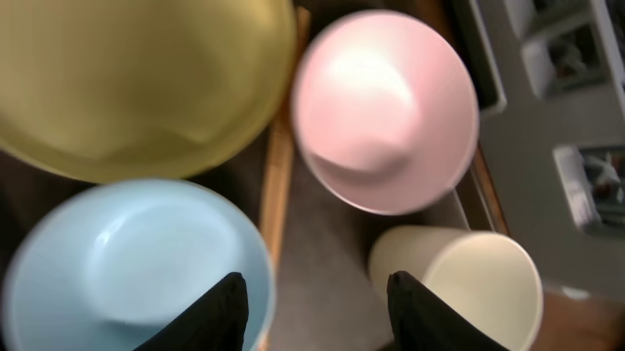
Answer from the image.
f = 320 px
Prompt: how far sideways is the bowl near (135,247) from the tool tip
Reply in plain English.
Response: Laterally, the bowl near (135,247) lies away from the gripper tips by 11.1 cm to the left.

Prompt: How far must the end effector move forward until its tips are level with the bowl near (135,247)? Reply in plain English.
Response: Looking down the gripper's axis, the fingertips are behind the bowl near (135,247) by 8.5 cm.

